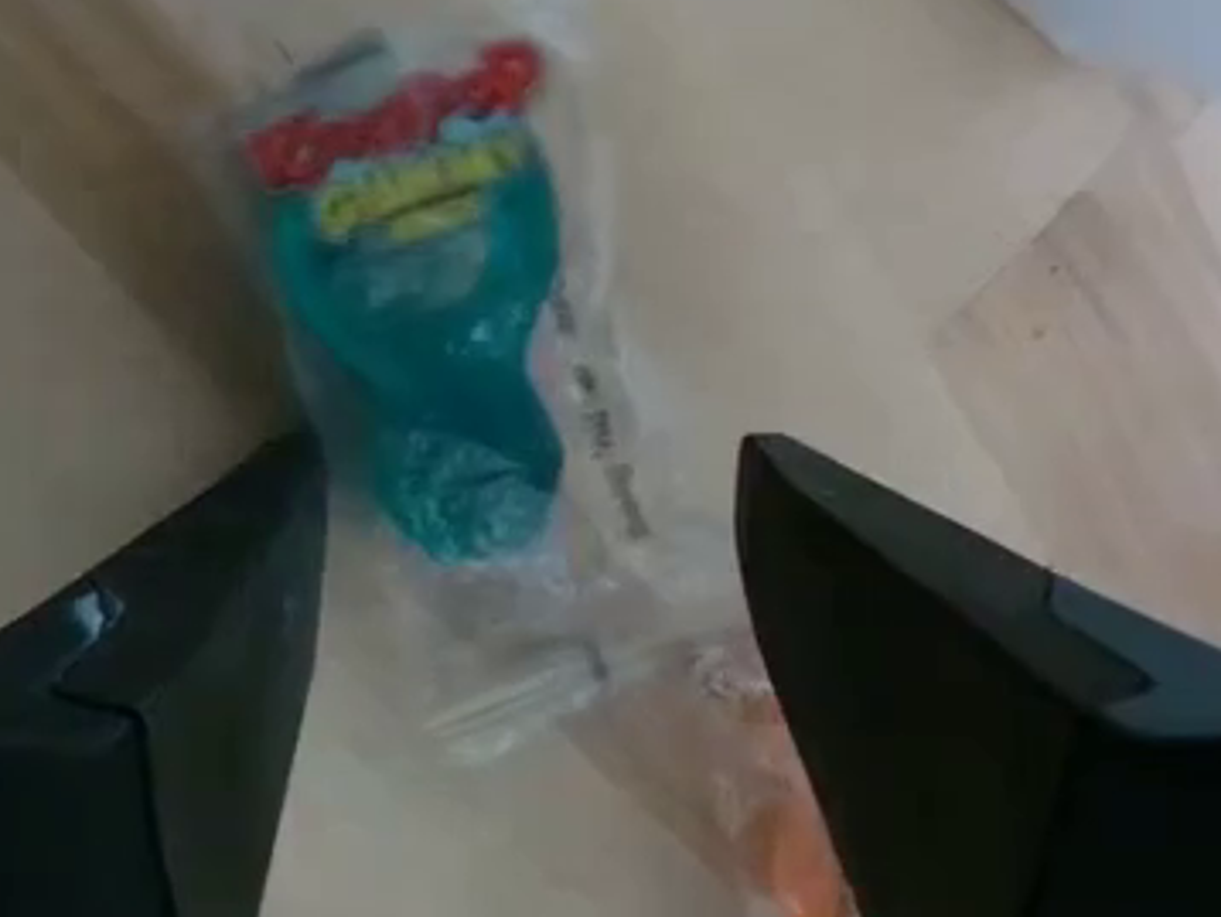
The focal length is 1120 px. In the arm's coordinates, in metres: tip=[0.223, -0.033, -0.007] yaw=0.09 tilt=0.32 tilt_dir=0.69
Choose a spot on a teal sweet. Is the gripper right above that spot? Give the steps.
Teal sweet: pixel (428, 349)
Going straight down, the gripper lands at: (563, 496)
Error right in the image ≈ -0.014 m
Error up in the image ≈ 0.016 m
Image right, in the arm's axes = (cos(yaw), sin(yaw)) = (cos(0.09), sin(0.09)) = (0.996, 0.090)
Image up, in the arm's axes = (-sin(yaw), cos(yaw)) = (-0.090, 0.996)
Move = error right × image right + error up × image up = -0.014 × (0.996, 0.090) + 0.016 × (-0.090, 0.996) = (-0.015, 0.015) m
New position = tip + move = (0.223, -0.033) + (-0.015, 0.015) = (0.208, -0.018) m
Distance to move = √((-0.015)² + 0.015²) = 0.021 m
Lined up (within 0.02 m)? 0.021 ≥ 0.02, so no
